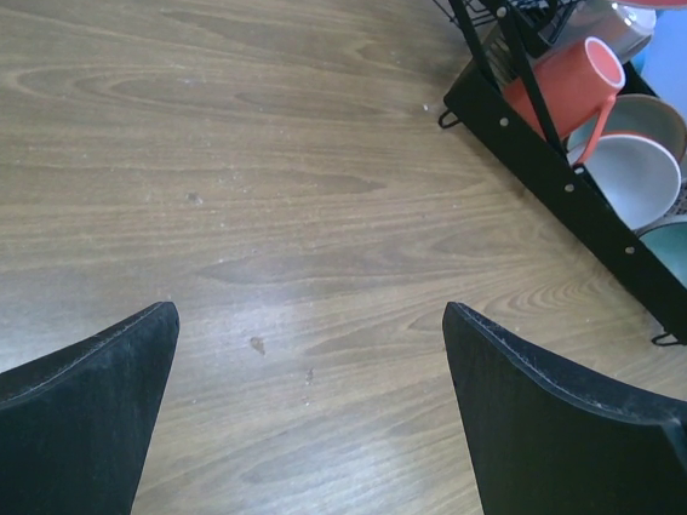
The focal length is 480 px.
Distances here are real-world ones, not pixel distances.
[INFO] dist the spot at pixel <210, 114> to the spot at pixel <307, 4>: 182 millimetres
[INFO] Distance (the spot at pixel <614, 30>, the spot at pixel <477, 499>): 483 millimetres
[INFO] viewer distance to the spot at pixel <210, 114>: 368 millimetres
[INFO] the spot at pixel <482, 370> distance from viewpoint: 114 millimetres
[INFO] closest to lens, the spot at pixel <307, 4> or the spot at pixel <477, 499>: The spot at pixel <477, 499>
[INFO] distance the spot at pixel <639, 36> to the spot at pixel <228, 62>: 434 millimetres
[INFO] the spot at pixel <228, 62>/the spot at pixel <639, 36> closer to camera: The spot at pixel <228, 62>
